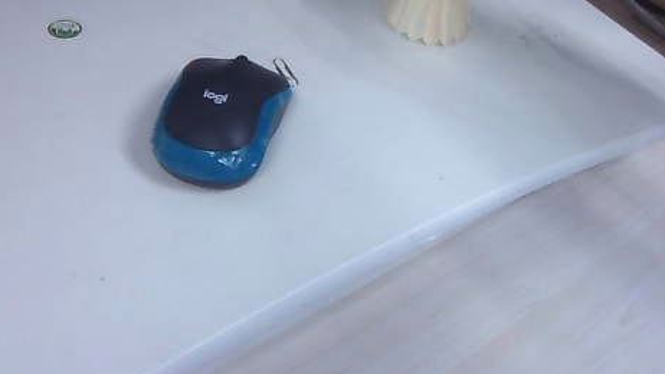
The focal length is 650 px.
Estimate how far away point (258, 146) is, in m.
0.331
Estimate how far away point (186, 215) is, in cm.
32.2
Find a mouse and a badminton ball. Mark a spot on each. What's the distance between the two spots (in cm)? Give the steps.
Mouse: at (223, 108), depth ≈ 32.3 cm
Badminton ball: at (428, 7), depth ≈ 44.6 cm
Offset in the image plane ≈ 13.7 cm
Depth offset = 44.6 - 32.3 = 12.3 cm
Straight-line distance = √(offset in the image plane² + depth offset²) = √(13.7² + 12.3²) = 18.4 cm
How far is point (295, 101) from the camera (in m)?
0.393
